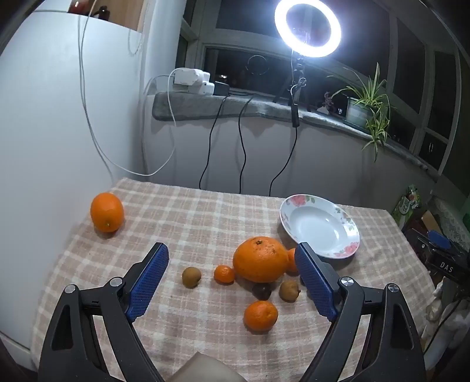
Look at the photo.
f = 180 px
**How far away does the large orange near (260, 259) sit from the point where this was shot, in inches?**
roughly 8.0 inches

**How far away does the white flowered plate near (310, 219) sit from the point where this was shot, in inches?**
roughly 14.0 inches

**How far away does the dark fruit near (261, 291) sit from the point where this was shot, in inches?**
roughly 8.2 inches

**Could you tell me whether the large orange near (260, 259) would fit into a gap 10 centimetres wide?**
yes

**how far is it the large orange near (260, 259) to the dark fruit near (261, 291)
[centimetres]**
roughly 4.8 centimetres

